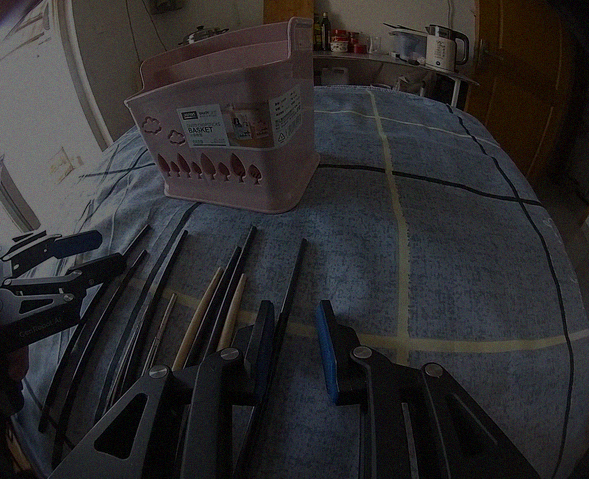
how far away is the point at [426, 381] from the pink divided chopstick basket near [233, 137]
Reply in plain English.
The vector from the pink divided chopstick basket near [233, 137] to the point at [426, 381] has a length of 16.3 cm.
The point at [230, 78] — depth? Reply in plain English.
The point at [230, 78] lies at roughly 10.6 cm from the camera.
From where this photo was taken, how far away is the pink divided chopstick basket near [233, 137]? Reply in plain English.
The picture puts the pink divided chopstick basket near [233, 137] at a depth of 14.2 cm.
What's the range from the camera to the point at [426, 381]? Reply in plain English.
The point at [426, 381] has a depth from the camera of 5.7 cm.
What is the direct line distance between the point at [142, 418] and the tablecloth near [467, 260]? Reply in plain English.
Going straight from the point at [142, 418] to the tablecloth near [467, 260] covers 19.2 cm.
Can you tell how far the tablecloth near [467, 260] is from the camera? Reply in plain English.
From where the picture was taken, the tablecloth near [467, 260] is about 13.2 cm away.
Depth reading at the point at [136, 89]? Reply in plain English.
The point at [136, 89] is at a depth of 96.2 cm.
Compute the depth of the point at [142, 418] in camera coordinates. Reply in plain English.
The point at [142, 418] appears at a camera distance of 4.2 cm.
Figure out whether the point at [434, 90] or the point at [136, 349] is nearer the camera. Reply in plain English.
Of the point at [136, 349] and the point at [434, 90], the one in front from the camera's view is the point at [136, 349].
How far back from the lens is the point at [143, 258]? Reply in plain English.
The depth of the point at [143, 258] is 16.1 cm.
